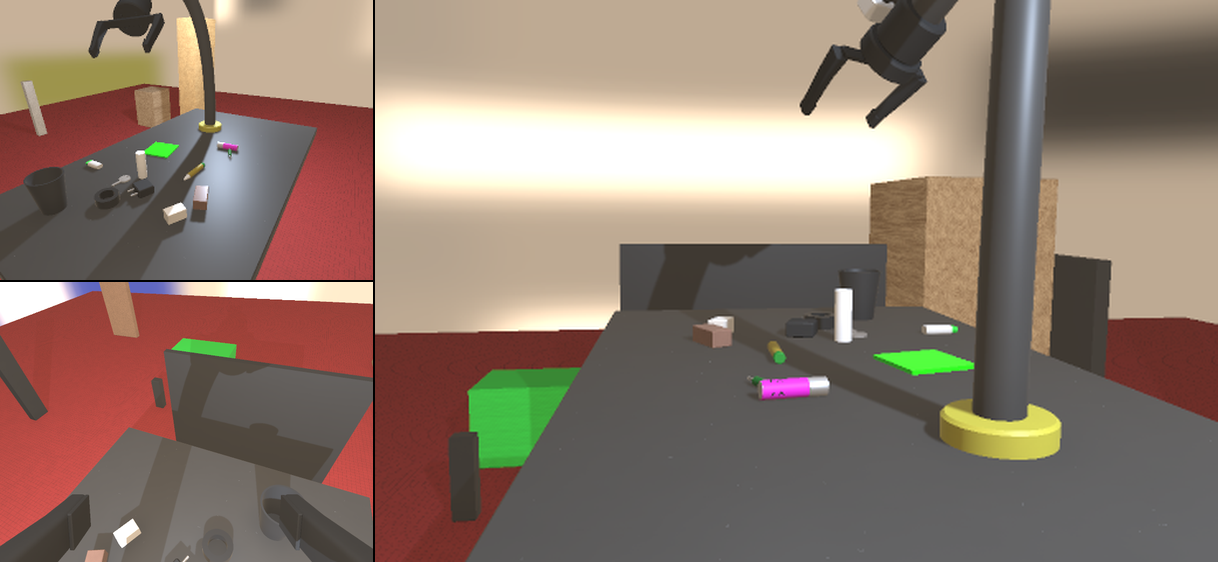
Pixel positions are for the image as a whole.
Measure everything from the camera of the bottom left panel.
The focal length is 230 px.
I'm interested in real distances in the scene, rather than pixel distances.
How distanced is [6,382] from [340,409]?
80.47 inches

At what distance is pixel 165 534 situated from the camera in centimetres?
40.5

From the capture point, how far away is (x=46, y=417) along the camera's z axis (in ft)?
6.303

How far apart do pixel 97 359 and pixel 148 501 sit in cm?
257.4

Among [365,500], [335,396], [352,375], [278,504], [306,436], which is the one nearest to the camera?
[278,504]

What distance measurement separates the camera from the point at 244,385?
678 millimetres

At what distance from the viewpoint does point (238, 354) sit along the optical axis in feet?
8.266

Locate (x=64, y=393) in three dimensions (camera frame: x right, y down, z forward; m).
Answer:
(-1.182, -0.272, 2.176)

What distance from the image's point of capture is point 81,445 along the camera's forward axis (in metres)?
1.657

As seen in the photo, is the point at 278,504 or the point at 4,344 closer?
the point at 278,504

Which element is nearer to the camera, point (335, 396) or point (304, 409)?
point (335, 396)

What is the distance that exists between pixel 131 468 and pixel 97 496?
9.0cm

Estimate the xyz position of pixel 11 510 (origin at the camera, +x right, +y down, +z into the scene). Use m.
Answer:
(-1.013, 0.514, 1.305)

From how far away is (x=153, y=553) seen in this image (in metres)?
0.384

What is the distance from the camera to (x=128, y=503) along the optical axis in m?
0.455

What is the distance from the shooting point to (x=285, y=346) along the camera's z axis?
2.590 m

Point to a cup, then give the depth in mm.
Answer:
(272,510), 413 mm

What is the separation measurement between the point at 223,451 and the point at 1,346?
1674 millimetres

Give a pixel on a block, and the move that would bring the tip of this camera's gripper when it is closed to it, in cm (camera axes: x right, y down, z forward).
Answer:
(127, 533), offset (-10.2, 14.4, 26.8)
